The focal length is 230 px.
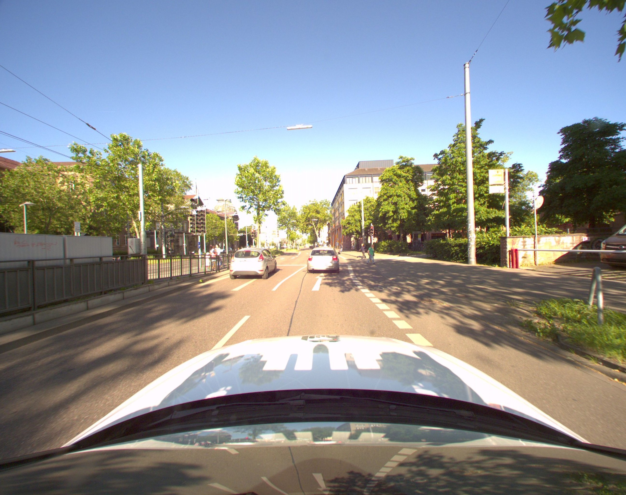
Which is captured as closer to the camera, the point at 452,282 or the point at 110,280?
the point at 110,280

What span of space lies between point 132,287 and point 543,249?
56.9 ft

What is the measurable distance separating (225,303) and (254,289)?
195cm

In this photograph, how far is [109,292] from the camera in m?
5.96

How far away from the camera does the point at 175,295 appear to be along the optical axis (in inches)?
291

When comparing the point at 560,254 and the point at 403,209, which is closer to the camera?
the point at 560,254

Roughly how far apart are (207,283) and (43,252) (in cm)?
527

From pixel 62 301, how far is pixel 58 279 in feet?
1.56

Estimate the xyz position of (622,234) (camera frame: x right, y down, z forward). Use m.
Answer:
(12.42, -0.48, 9.55)

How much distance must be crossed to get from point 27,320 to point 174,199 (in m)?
44.1

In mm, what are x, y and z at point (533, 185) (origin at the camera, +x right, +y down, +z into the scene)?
(34764, -9688, 37638)

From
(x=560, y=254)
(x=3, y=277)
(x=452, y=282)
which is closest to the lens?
(x=3, y=277)

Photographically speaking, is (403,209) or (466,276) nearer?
(466,276)

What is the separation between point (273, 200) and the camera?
2521cm

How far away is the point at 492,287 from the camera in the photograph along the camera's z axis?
7420mm

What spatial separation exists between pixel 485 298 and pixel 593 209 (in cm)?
1938

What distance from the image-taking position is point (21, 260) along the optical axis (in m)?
4.29

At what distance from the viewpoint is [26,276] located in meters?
4.24

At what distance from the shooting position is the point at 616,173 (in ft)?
55.7

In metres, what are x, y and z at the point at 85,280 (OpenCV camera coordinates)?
(-5.35, 0.77, 5.41)

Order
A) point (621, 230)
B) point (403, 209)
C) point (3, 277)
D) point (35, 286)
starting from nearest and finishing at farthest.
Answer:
point (3, 277) < point (35, 286) < point (621, 230) < point (403, 209)

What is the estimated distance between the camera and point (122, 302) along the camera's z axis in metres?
5.97

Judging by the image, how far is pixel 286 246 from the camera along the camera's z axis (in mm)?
65348
